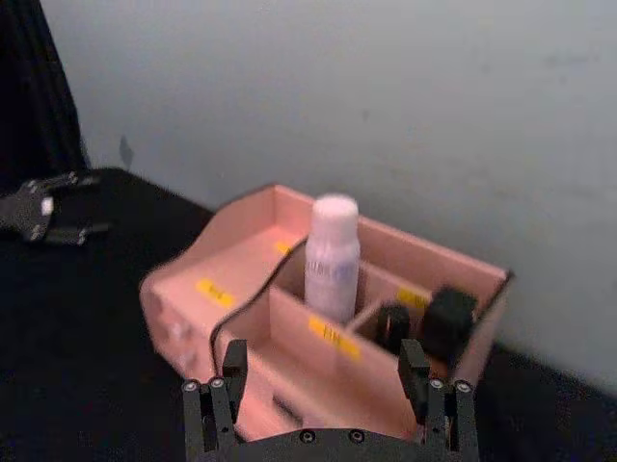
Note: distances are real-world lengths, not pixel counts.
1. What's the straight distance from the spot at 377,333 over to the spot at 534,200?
Just about 20.5 cm.
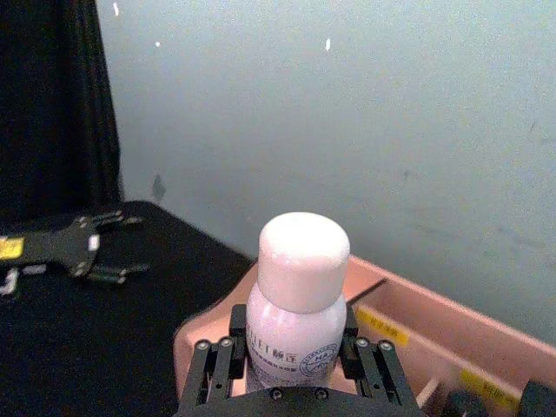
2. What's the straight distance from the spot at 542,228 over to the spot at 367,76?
Just about 24.2 cm.
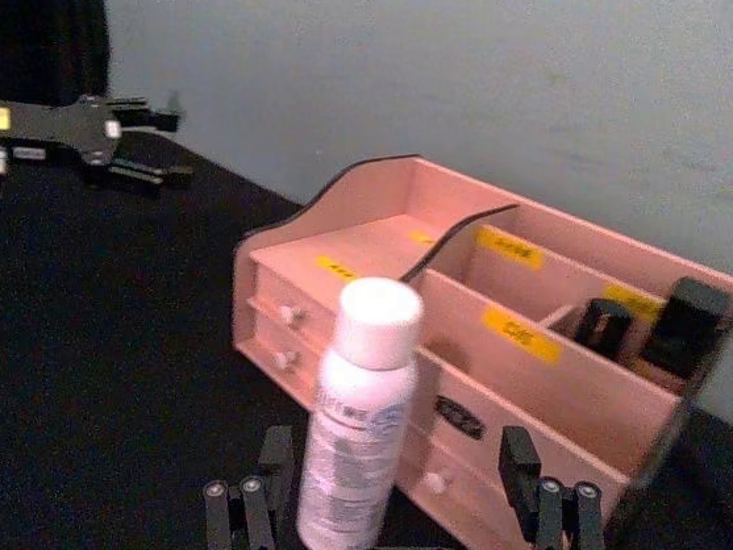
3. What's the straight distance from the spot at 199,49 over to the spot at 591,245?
Just about 64.0 cm.
